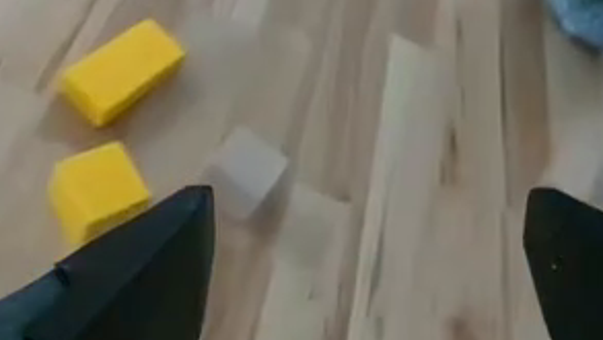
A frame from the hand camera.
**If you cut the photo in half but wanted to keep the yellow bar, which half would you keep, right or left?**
left

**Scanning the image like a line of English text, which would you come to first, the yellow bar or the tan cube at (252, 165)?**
the yellow bar

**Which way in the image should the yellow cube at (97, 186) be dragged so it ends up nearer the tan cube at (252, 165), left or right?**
right

